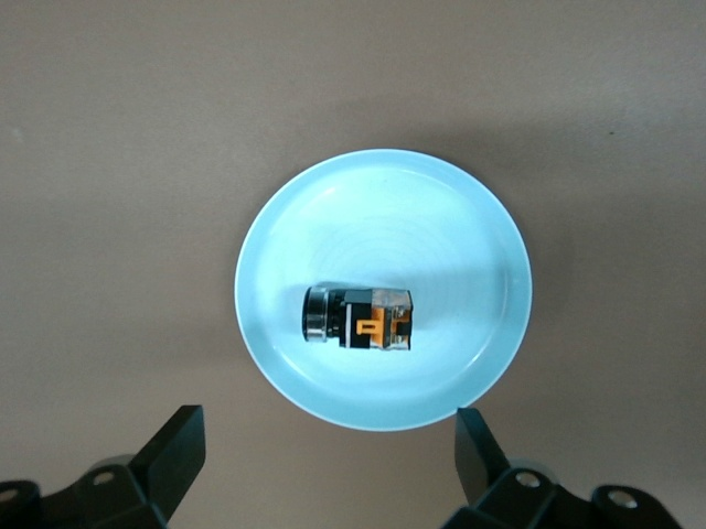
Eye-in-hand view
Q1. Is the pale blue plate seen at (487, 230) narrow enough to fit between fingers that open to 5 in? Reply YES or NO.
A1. NO

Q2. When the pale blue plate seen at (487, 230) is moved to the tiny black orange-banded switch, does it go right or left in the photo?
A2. left

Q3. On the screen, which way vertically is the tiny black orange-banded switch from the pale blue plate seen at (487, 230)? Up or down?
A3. down

